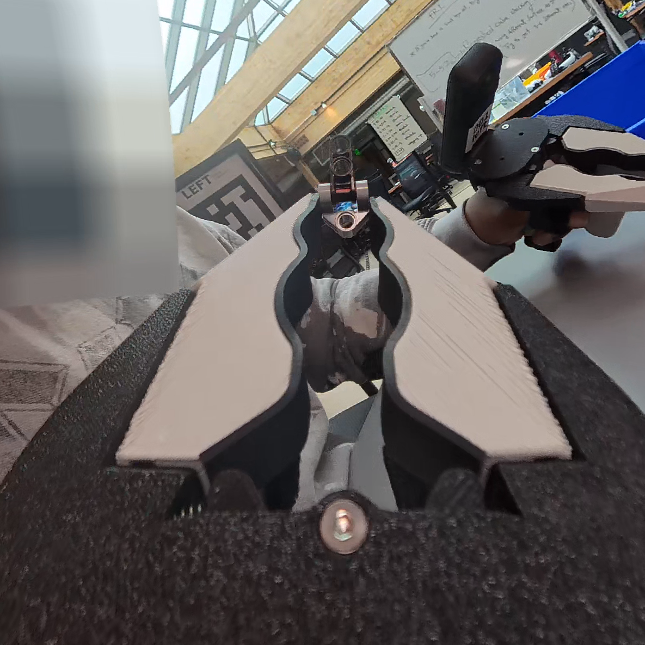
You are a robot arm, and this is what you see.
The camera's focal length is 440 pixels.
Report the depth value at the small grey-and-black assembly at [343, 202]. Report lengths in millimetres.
Approximately 140 millimetres.
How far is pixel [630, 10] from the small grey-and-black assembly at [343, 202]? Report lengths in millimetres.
Around 6238 millimetres, point to point.
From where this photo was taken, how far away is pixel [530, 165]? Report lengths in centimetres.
Approximately 31 centimetres.
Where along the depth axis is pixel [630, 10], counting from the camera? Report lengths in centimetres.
Pixel [630, 10] sits about 408 centimetres away.
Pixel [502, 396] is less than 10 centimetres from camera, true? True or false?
true
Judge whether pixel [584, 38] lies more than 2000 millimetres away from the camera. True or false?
true
